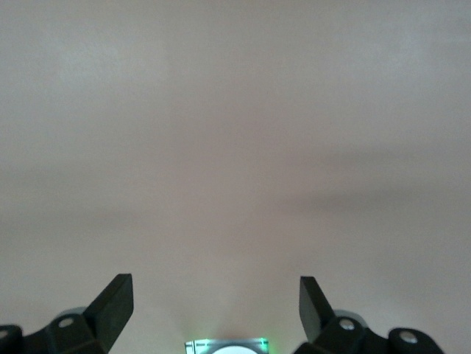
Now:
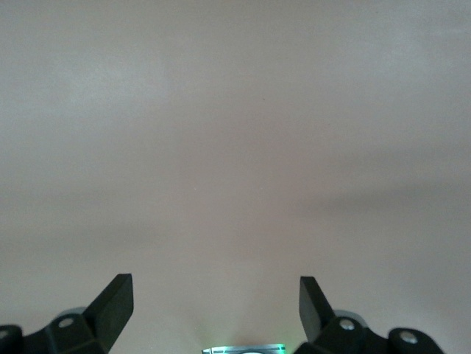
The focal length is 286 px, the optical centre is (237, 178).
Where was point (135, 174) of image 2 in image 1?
[126, 160]
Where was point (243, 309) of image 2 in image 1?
[229, 303]
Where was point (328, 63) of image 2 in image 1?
[335, 61]
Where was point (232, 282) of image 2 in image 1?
[220, 276]
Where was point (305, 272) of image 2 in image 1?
[294, 269]
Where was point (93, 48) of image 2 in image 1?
[89, 21]
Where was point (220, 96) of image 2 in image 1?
[222, 85]
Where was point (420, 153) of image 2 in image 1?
[416, 158]
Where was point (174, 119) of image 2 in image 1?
[172, 105]
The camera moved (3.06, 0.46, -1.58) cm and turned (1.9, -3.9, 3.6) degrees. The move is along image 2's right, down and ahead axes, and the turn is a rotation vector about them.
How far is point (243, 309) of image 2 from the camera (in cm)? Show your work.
Same point in image 1: (229, 303)
Lens distortion: small
With the camera's turn undone = (229, 303) rotated by (-1.9, 3.9, -3.6) degrees = (257, 314)
Disparity in x = 257 - 243 = 14 px
Pixels from centre = 257 - 237 = 20 px
Depth = (focal length × move right - pixels from centre × move ahead) / disparity = (286 × 3.06 - 20 × (-1.58)) / 14 = (875.16 - (-31.6)) / 14 = 906.76 / 14 = 64.8 cm
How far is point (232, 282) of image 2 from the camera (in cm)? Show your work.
Same point in image 1: (220, 276)
Lens distortion: small
With the camera's turn undone = (220, 276) rotated by (-1.9, 3.9, -3.6) degrees = (246, 287)
Disparity in x = 246 - 232 = 14 px
Pixels from centre = 246 - 237 = 9 px
Depth = (focal length × move right - pixels from centre × move ahead) / disparity = (286 × 3.06 - 9 × (-1.58)) / 14 = (875.16 - (-14.22)) / 14 = 889.38 / 14 = 63.5 cm
